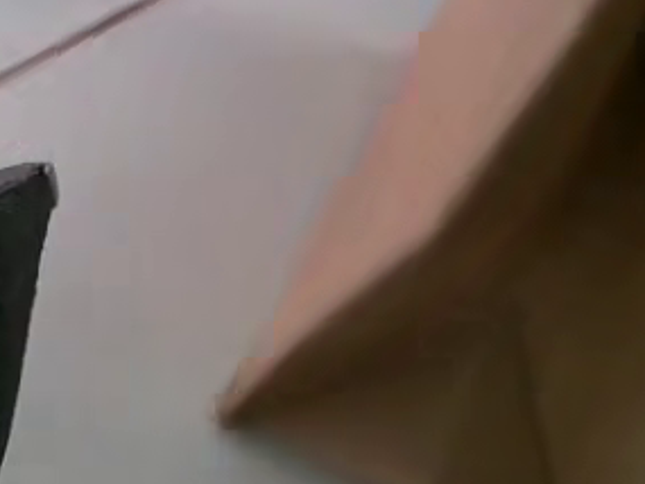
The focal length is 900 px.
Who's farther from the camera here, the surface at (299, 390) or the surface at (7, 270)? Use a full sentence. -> Of the surface at (299, 390) and the surface at (7, 270), the one farther from the camera is the surface at (299, 390).
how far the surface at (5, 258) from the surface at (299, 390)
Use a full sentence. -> Taking depth into account, the surface at (5, 258) and the surface at (299, 390) are 127 mm apart.
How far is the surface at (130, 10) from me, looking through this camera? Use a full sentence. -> The surface at (130, 10) appears at a camera distance of 306 mm.
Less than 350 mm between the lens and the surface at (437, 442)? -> Yep.
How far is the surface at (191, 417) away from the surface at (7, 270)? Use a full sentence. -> Between the surface at (191, 417) and the surface at (7, 270), the distance is 122 mm.
